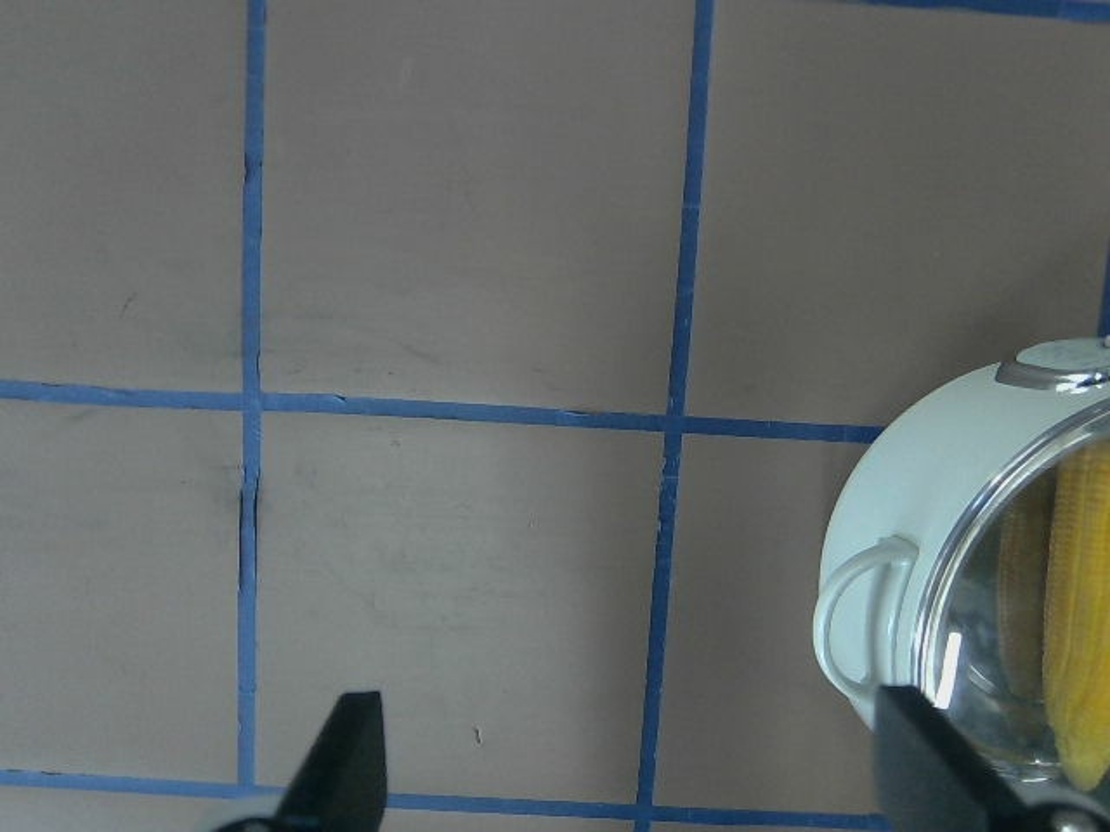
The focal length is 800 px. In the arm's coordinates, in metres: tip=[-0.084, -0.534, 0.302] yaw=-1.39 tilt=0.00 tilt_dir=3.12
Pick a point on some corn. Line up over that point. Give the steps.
Corn: pixel (1077, 588)
Where the gripper would land: (582, 462)
Error right in the picture ≈ 0.244 m
Error up in the picture ≈ -0.056 m
Picture right, in the arm's axes = (cos(yaw), sin(yaw)) = (cos(-1.39), sin(-1.39)) = (0.180, -0.984)
Picture up, in the arm's axes = (-sin(yaw), cos(yaw)) = (0.984, 0.180)
Move = error right × picture right + error up × picture up = 0.244 × (0.180, -0.984) + (-0.056) × (0.984, 0.180) = (-0.011, -0.250) m
Target = tip + move = (-0.084, -0.534) + (-0.011, -0.250) = (-0.095, -0.784) m
Distance to move = √((-0.011)² + (-0.250)²) = 0.250 m
Lined up to begin with (within 0.02 m)? 0.250 ≥ 0.02, so no
